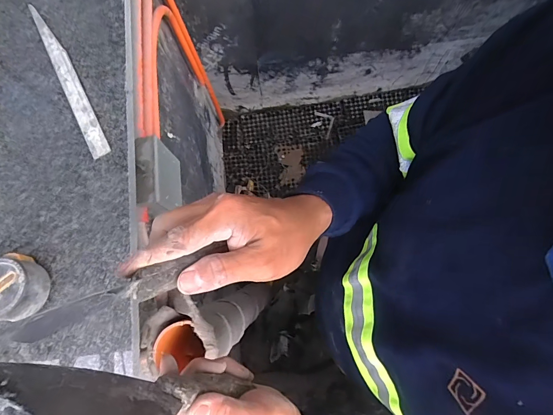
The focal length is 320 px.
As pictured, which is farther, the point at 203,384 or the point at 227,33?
the point at 227,33

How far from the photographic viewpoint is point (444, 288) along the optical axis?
232 mm

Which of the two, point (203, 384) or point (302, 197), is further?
point (302, 197)

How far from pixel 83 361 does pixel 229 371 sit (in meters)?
0.21

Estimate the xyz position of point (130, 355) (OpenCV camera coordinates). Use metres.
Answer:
(-0.173, 0.175, 0.384)

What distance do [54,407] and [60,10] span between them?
578 millimetres

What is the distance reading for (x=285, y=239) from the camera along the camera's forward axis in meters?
0.24

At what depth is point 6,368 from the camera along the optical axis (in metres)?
0.18

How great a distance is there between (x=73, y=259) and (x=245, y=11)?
983 millimetres

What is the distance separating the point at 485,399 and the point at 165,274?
0.723ft

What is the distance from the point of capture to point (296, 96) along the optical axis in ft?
5.23

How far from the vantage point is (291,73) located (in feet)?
4.66

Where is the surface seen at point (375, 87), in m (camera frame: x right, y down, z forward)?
(0.489, -0.595, 1.605)

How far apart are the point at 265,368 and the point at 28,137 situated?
1.20 m

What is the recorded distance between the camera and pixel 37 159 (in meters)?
0.44

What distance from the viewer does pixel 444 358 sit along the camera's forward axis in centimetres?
23.5

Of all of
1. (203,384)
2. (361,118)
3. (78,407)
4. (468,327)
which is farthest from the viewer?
(361,118)

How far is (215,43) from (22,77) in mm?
858

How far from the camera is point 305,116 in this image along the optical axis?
5.460ft

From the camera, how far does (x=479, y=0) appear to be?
1153mm

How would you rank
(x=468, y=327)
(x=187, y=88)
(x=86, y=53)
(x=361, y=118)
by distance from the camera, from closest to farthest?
(x=468, y=327) → (x=86, y=53) → (x=187, y=88) → (x=361, y=118)

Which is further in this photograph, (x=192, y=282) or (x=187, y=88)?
(x=187, y=88)

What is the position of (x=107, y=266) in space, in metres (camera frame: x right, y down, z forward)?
(-0.211, 0.074, 0.405)
